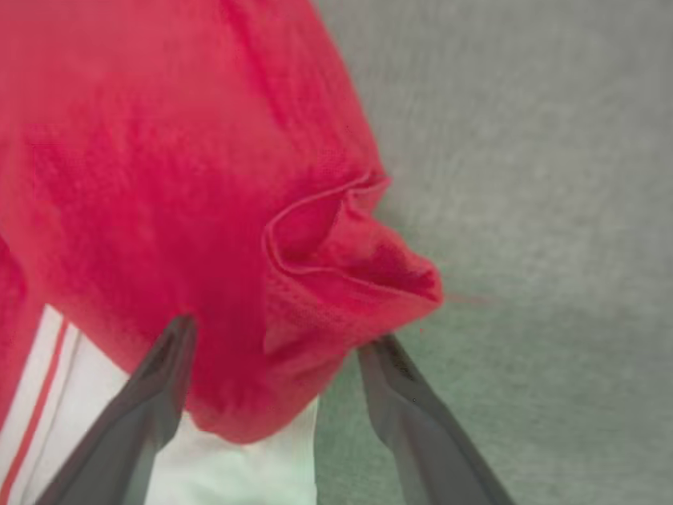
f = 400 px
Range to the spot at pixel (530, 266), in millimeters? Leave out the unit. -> 134
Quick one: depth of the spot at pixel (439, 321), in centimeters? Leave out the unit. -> 13.1
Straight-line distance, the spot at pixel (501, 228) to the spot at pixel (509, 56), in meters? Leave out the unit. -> 0.056
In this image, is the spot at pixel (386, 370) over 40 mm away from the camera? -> Yes.
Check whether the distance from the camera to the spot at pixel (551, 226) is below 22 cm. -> Yes.
